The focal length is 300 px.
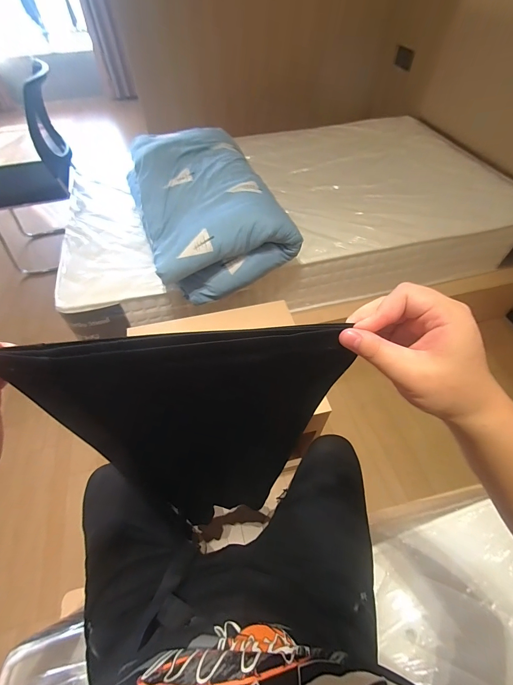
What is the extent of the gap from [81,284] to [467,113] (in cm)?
211.0

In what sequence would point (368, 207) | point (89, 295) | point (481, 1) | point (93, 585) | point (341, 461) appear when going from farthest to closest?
1. point (481, 1)
2. point (368, 207)
3. point (89, 295)
4. point (341, 461)
5. point (93, 585)

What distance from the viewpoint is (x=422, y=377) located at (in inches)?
8.78

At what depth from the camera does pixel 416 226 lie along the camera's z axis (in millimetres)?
1241

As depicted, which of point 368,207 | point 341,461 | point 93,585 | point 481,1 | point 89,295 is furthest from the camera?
point 481,1

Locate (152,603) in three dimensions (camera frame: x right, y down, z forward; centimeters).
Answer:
(-15.6, 38.9, 43.2)

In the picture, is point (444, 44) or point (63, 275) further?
point (444, 44)

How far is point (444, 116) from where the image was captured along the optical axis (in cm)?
180.7

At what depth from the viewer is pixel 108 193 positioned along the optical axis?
1.612 m

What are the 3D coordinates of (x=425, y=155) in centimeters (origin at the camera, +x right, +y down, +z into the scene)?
(84.3, -93.0, 159.8)

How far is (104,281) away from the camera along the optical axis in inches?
40.06

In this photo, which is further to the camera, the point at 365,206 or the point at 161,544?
the point at 365,206

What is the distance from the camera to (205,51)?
1.661 m

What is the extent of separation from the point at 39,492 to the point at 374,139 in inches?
88.17

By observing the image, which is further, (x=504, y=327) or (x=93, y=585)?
(x=504, y=327)

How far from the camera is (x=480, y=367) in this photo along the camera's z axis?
0.728 feet

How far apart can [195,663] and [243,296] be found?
0.996m

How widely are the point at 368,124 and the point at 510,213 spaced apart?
101.7 centimetres

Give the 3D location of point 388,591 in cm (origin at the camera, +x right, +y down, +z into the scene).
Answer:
(24.5, 46.5, 55.5)

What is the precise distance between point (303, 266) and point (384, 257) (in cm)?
34.8

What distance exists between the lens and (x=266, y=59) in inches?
69.99

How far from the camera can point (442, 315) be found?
22.2 cm

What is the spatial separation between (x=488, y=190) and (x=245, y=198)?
114.9 cm
